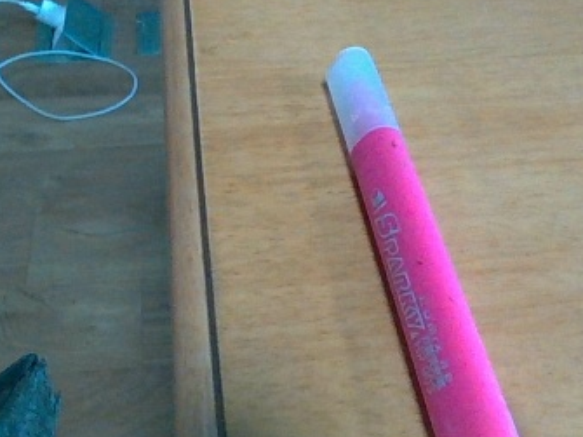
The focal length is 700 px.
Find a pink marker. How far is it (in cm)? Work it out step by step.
Position in the image: (428, 295)
Edge pixels: (390, 298), (456, 273)
Span in pixels = √((456 - 390)² + (298 - 273)²) = 71 px
Actual span ≈ 1.6 cm
Distance = focal length · actual span / span in pixels = 700 · 1.6 / 71 = 15.8 cm
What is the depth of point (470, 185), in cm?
19.6
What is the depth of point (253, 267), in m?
0.179
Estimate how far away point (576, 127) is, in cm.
21.2
